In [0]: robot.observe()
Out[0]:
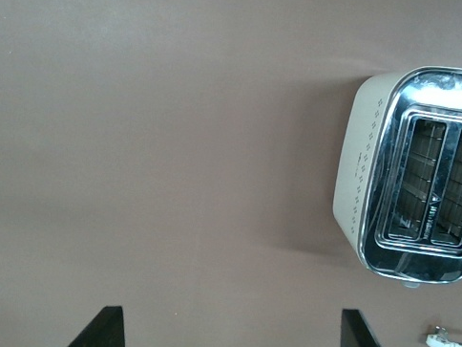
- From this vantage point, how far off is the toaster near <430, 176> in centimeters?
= 40.9
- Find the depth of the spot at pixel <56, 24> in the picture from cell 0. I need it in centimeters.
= 57.1
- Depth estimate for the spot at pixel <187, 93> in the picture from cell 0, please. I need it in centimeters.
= 57.7
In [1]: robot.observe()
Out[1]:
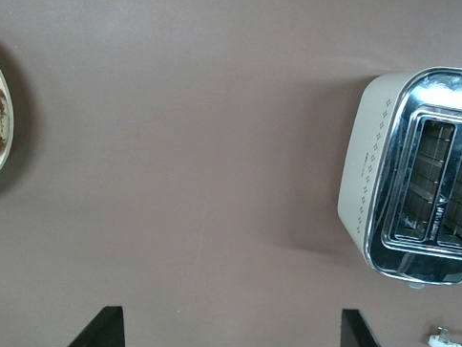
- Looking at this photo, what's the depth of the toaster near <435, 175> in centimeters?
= 40.8
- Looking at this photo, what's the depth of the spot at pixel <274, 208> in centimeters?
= 60.3
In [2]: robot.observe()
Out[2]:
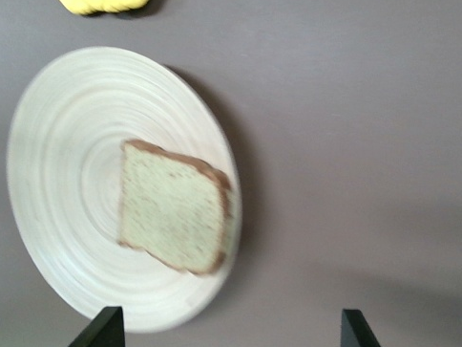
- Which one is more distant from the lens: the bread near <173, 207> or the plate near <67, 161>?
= plate
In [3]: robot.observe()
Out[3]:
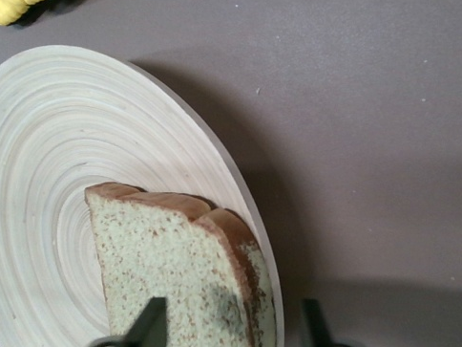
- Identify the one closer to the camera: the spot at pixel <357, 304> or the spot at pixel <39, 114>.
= spot at pixel <357, 304>
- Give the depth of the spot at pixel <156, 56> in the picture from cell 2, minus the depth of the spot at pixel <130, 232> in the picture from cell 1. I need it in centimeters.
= -23.8
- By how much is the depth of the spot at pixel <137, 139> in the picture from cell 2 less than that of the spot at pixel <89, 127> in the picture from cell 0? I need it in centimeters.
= 20.3
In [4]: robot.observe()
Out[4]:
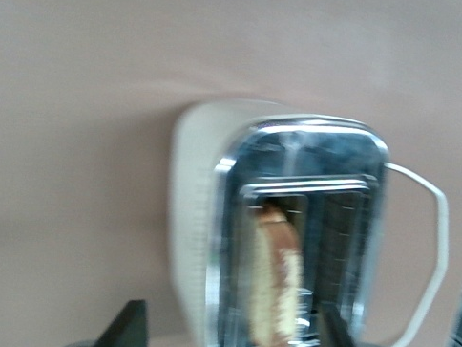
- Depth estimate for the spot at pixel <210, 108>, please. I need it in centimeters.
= 36.9
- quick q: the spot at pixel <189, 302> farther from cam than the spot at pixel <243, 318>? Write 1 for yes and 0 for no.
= 1
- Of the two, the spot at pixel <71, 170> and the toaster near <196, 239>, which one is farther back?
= spot at pixel <71, 170>
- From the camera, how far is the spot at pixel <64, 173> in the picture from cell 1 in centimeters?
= 61.9
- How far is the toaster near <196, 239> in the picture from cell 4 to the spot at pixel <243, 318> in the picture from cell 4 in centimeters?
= 7.4
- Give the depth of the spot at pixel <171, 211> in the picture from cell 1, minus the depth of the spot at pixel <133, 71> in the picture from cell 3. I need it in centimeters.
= 42.4
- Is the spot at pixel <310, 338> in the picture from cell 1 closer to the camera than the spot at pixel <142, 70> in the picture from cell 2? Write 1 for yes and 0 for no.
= 0
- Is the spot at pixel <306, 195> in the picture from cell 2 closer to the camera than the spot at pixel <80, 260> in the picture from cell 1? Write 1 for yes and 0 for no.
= 1
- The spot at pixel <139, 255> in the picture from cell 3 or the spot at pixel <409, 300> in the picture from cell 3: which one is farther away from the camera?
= spot at pixel <139, 255> in the picture from cell 3
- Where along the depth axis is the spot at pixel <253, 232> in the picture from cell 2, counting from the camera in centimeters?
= 37.4
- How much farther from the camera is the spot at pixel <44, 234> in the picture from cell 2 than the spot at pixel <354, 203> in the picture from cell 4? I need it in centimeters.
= 15.9
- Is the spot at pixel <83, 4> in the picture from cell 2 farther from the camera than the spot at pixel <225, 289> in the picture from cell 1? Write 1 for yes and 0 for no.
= 0
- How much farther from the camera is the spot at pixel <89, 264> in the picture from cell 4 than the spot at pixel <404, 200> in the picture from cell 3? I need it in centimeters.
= 24.9
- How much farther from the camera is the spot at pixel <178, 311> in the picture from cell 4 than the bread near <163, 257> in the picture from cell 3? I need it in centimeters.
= 27.5
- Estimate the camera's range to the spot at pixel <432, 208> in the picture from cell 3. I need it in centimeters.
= 16.9
